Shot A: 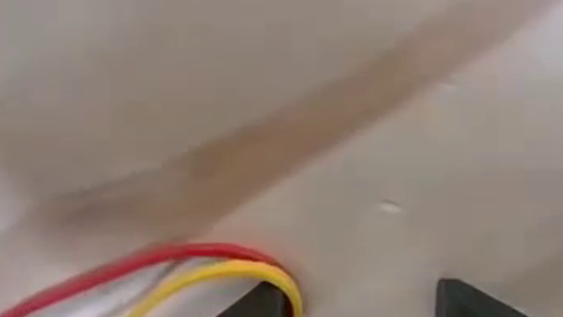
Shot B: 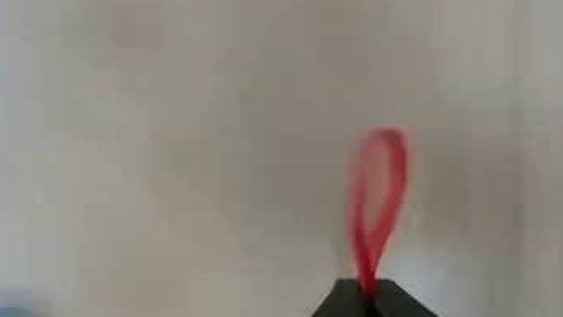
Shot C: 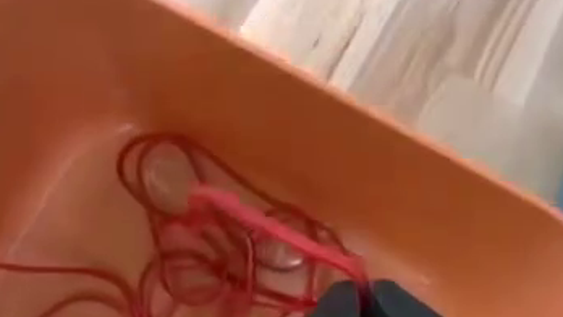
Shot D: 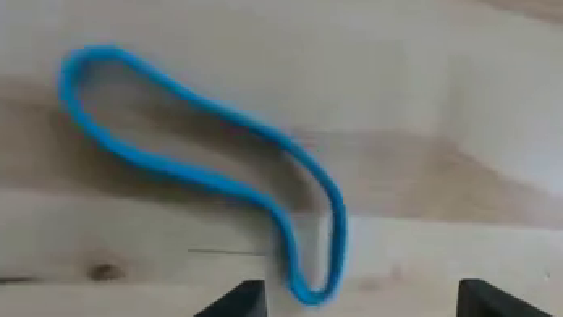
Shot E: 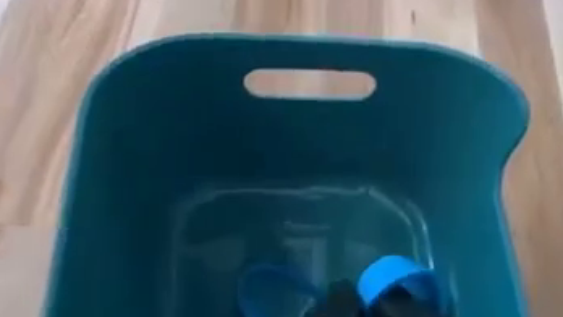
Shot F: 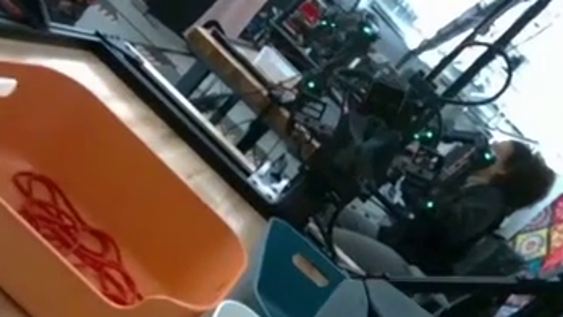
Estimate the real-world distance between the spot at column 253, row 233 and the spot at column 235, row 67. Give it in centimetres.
130.0
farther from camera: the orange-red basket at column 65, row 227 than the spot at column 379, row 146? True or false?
False
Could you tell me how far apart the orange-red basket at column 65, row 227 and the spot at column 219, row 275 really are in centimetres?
11.8
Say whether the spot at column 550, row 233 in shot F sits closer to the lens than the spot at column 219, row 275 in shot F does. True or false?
False
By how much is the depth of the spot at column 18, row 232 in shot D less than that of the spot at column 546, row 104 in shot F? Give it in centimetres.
391.5
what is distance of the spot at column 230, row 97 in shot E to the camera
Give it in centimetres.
20.4
